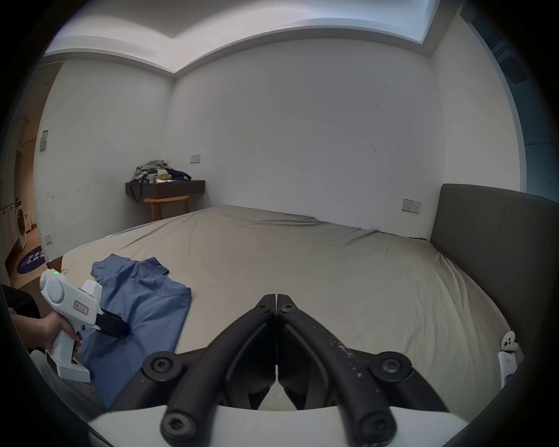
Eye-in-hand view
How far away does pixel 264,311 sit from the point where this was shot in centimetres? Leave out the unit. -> 8.5
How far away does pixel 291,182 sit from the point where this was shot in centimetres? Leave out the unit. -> 136.4
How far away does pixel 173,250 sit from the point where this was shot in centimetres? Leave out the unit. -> 62.8
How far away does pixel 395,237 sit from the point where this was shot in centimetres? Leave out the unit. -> 107.5
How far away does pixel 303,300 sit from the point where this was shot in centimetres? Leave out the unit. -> 44.1
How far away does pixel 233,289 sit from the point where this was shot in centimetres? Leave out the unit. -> 45.5
